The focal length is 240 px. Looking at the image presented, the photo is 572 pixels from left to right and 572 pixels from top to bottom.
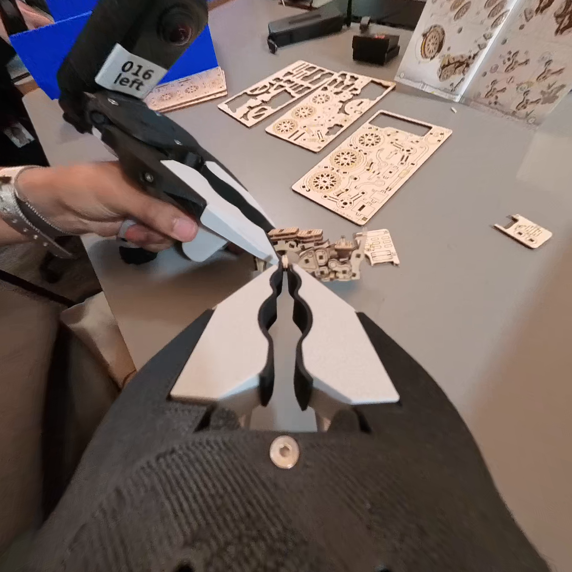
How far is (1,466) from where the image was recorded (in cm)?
13.3

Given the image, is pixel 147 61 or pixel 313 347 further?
pixel 147 61

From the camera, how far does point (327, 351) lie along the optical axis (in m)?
0.08

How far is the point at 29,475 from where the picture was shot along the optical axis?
0.454 ft

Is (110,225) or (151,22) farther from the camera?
(110,225)

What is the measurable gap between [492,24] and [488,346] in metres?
0.32

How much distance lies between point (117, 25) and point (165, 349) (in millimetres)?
188

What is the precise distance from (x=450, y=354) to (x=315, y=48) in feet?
1.73

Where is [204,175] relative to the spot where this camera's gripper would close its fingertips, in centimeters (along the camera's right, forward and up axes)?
(-6.6, 4.2, 7.5)

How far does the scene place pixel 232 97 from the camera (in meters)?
0.37

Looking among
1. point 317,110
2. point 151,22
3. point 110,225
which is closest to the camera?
point 151,22

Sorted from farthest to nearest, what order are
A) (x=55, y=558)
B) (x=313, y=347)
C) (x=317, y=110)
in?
(x=317, y=110) > (x=313, y=347) > (x=55, y=558)

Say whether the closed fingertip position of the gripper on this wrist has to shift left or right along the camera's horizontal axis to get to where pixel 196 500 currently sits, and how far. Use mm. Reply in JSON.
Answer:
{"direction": "left", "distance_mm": 16}

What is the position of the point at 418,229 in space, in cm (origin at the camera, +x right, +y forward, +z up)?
(11.7, 21.2, 5.0)

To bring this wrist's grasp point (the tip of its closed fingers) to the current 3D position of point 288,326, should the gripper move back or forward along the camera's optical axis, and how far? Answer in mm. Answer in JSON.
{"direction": "forward", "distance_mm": 35}

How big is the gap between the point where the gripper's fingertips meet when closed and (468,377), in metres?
0.14

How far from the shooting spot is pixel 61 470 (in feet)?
0.50

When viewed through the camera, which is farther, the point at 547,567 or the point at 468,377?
the point at 468,377

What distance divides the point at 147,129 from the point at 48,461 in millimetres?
223

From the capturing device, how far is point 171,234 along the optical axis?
0.589ft

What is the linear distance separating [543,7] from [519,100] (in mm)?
68

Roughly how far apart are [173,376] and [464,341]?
18.1 cm

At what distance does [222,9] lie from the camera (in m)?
0.60

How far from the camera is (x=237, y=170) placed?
0.29 m

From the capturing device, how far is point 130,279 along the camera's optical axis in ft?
0.76

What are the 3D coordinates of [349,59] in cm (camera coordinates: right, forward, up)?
(10.0, 37.9, 35.7)

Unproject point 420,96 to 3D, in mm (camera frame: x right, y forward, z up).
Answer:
(170, 304, 240)
